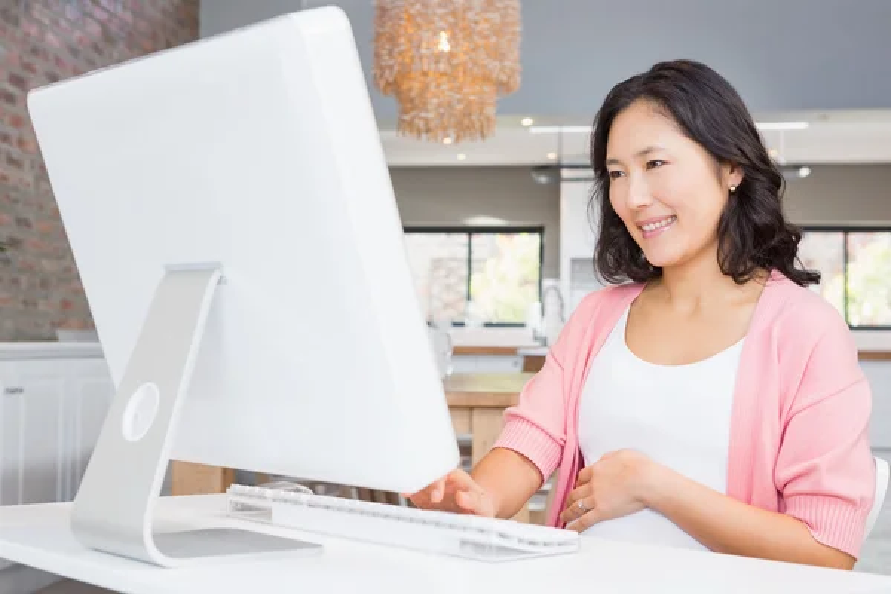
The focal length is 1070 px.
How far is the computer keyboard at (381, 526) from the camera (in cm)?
105.3
